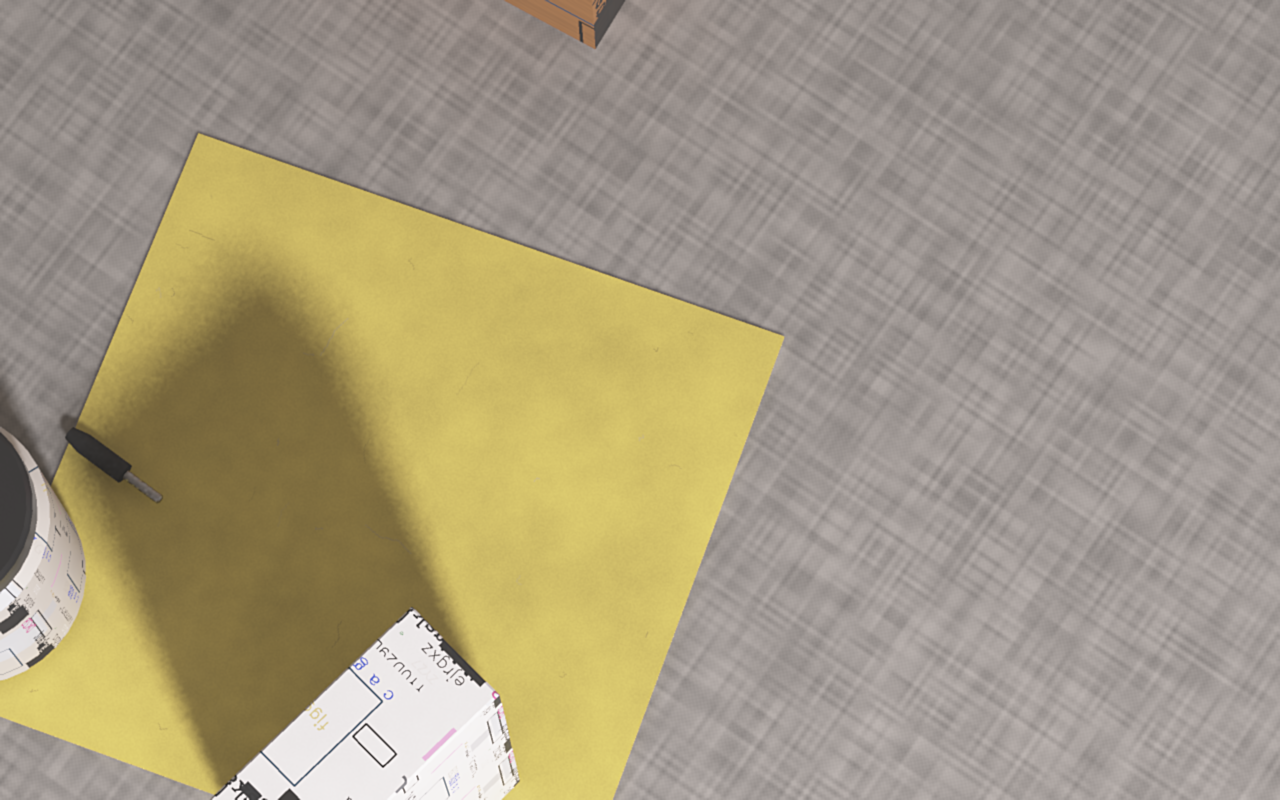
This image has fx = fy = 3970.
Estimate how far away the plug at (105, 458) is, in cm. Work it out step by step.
Physical span ≈ 4.6 cm
Endpoints: (68, 431), (161, 500)
Span in the image = sqrt((161 - 68)^2 + (500 - 431)^2) = 116 px
Distance = focal length * physical span / span in the image = 3970 * 4.6 / 116 = 157.4 cm
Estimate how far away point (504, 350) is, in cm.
157.2
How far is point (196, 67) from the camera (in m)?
1.61
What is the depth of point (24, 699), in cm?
153.7
